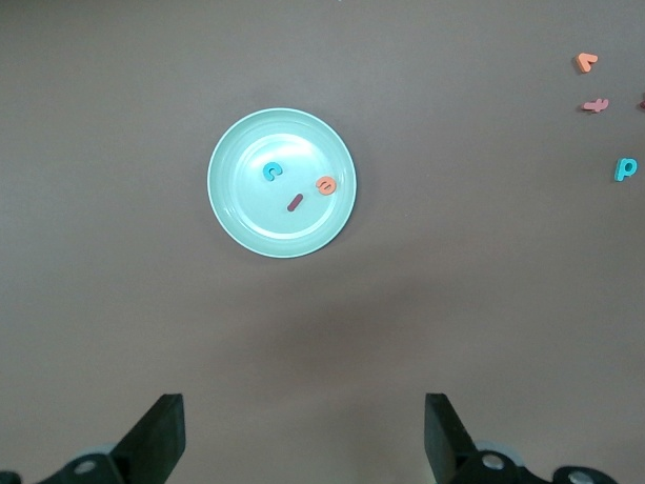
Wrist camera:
Input: Estimate the distance that separates the green plate at pixel (256, 218) and point (635, 46).
Output: 56.1 cm
Input: Estimate the distance that separates point (184, 286) and point (617, 40).
Output: 68.4 cm
Input: Estimate the distance that separates point (583, 41) and point (521, 308).
Output: 37.6 cm
Input: Estimate the distance that separates point (67, 134) and point (403, 376).
Output: 58.8 cm
Input: Find the depth of point (67, 134).
Output: 55.9 cm
